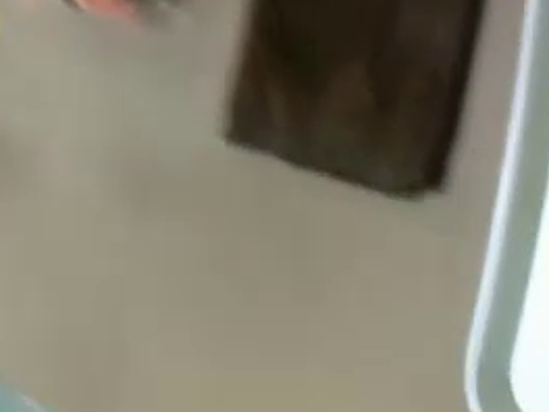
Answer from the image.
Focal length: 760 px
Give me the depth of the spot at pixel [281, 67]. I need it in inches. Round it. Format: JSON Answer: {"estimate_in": 18}
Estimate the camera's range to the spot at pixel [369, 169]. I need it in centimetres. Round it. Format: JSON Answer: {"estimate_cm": 42}
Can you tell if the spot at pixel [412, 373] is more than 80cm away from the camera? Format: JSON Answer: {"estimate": false}
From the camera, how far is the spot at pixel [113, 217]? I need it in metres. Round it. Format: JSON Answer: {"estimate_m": 0.57}
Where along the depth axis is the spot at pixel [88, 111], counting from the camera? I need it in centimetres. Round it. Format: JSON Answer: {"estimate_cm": 60}
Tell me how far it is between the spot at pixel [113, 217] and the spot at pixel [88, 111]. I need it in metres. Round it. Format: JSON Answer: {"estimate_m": 0.09}
